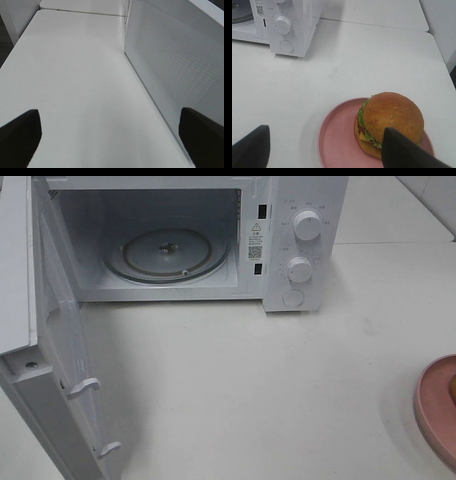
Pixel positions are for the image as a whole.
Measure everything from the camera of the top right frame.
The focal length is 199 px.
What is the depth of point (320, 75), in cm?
50.4
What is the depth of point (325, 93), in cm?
46.4
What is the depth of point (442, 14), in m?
0.618
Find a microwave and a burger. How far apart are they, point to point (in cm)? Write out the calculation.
Microwave: pixel (286, 23), depth ≈ 44.6 cm
Burger: pixel (388, 123), depth ≈ 28.9 cm
Difference in the image plane ≈ 26.5 cm
Depth difference = 44.6 − 28.9 = 15.7 cm
Straight-line distance = √(difference in the image plane² + depth difference²) = √(26.5² + 15.7²) = 30.8 cm
